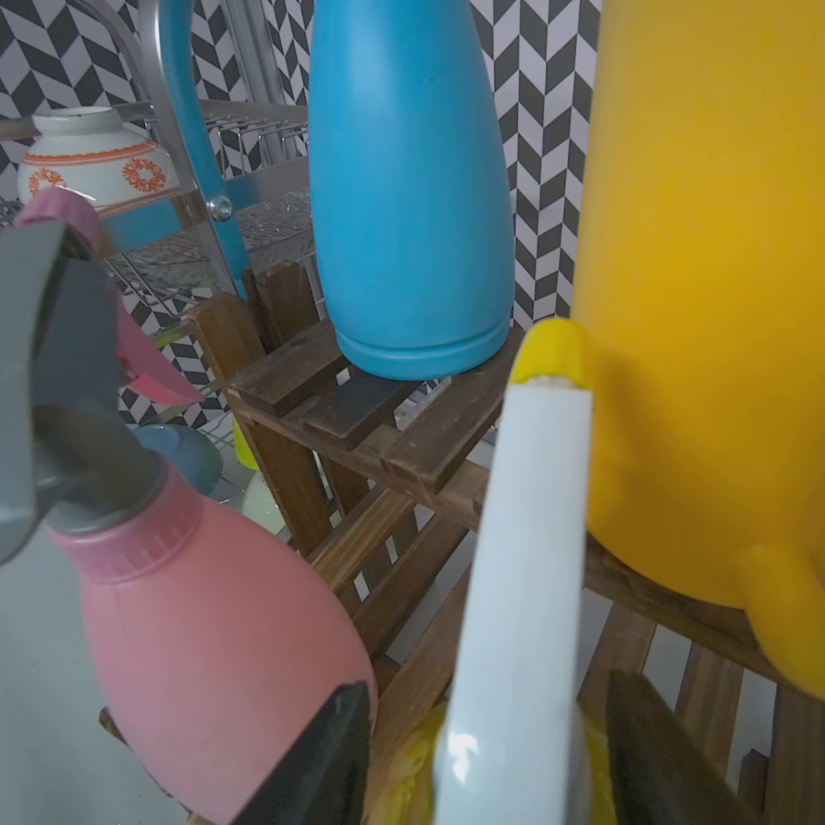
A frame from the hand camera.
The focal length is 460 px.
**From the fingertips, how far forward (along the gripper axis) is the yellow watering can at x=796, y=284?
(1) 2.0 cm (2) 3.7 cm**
1

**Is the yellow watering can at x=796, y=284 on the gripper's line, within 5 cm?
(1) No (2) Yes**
1

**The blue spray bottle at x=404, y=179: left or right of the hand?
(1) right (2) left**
2

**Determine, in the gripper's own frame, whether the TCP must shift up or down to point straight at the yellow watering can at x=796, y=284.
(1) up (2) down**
1

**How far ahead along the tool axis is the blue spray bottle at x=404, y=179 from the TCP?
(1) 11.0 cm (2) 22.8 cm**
1

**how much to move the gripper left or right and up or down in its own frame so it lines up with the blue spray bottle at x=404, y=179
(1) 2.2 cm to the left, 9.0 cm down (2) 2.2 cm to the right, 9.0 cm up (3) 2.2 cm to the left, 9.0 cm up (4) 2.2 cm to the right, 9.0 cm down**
3

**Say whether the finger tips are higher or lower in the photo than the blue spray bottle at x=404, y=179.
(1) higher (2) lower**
2

